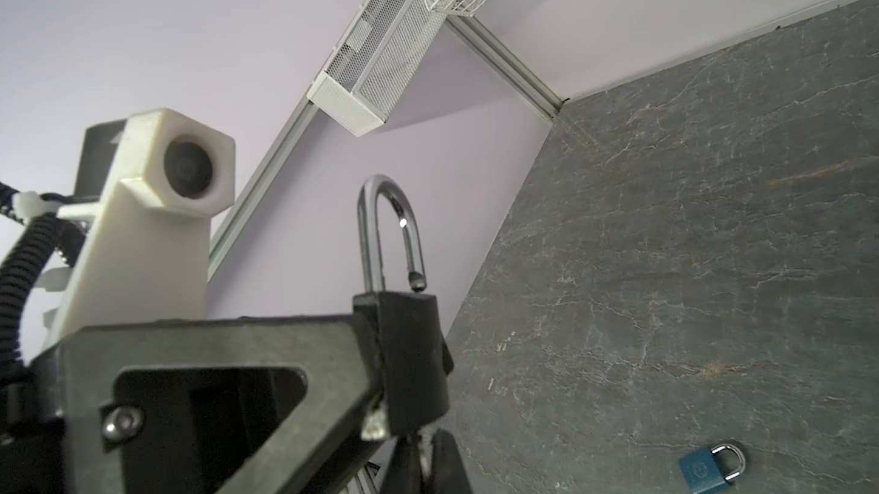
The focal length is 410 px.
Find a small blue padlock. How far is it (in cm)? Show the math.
Pixel: (704, 476)
Opposite edges: (686, 480), (744, 455)
Size in pixels = √((744 - 686)² + (480 - 455)²) = 63 px
True size ≈ 4.3 cm
Distance from the camera = focal length × true size / size in pixels = 410 × 4.3 / 63 = 28.0 cm
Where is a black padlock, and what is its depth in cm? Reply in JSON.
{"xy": [401, 317], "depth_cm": 9.5}
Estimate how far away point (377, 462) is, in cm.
68.1
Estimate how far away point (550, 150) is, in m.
0.727
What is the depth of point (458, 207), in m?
0.768
